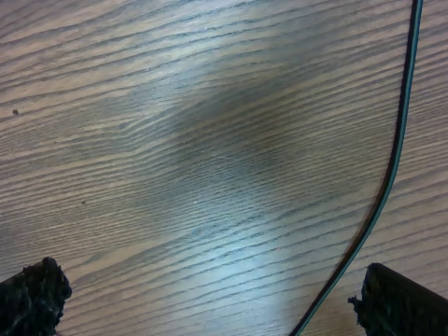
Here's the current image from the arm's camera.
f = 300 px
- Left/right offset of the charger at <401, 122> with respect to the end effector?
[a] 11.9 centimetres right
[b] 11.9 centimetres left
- a
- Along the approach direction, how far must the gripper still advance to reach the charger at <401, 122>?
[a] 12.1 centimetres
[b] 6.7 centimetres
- a
